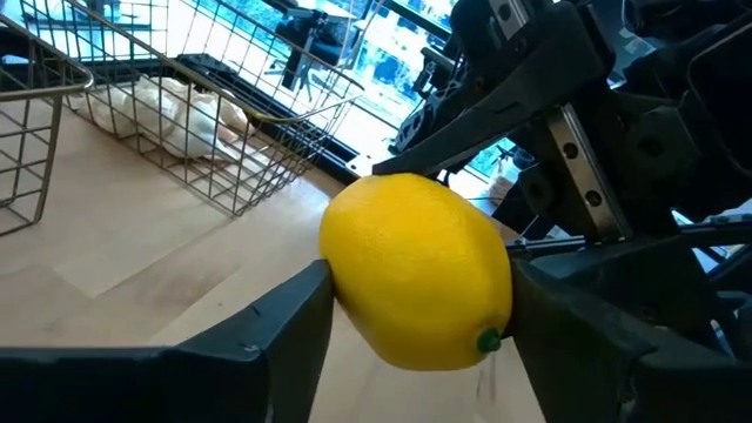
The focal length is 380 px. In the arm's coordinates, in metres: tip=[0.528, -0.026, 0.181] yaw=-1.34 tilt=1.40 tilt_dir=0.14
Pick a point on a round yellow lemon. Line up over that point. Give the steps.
Round yellow lemon: at (418, 270)
Going straight down, the gripper lands at: (414, 282)
Gap right in the image: about -0.007 m
Gap up in the image: about -0.013 m, after correcting for the viewing angle (in raw pixels, the point is above the landing spot)
Image right, in the arm's axes = (cos(yaw), sin(yaw)) = (cos(-1.34), sin(-1.34)) = (0.229, -0.973)
Image up, in the arm's axes = (-sin(yaw), cos(yaw)) = (0.973, 0.229)
Move = gap right * image right + gap up * image up = -0.007 * (0.229, -0.973) + (-0.013) * (0.973, 0.229) = (-0.014, 0.004) m
New position = tip + move = (0.528, -0.026) + (-0.014, 0.004) = (0.514, -0.022) m
Distance to move = sqrt((-0.014)^2 + 0.004^2) = 0.015 m
Lined up already (within 0.02 m)? 0.015 < 0.02, so yes
